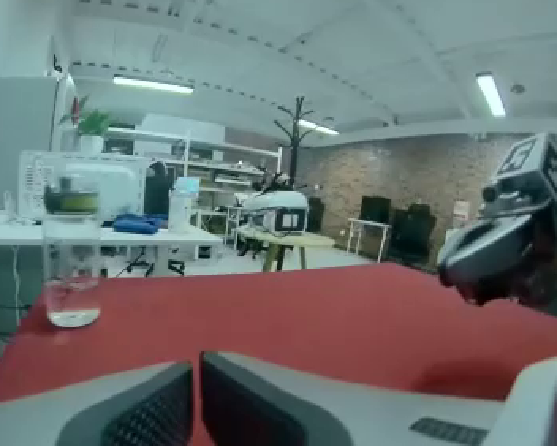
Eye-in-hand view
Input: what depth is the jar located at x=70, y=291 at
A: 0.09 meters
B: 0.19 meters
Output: B
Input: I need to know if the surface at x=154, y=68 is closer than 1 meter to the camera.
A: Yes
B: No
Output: B
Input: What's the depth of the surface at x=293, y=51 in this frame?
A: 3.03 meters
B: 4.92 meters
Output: A
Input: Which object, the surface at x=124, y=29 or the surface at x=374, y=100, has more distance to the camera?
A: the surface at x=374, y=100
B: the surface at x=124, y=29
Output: A
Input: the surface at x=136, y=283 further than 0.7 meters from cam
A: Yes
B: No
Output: B
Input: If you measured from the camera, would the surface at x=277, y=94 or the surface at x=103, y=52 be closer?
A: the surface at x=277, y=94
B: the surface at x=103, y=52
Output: B
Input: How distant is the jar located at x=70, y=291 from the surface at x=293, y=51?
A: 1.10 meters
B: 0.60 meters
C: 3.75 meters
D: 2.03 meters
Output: C
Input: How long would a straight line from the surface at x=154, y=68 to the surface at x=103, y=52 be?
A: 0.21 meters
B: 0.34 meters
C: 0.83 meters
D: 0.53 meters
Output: C
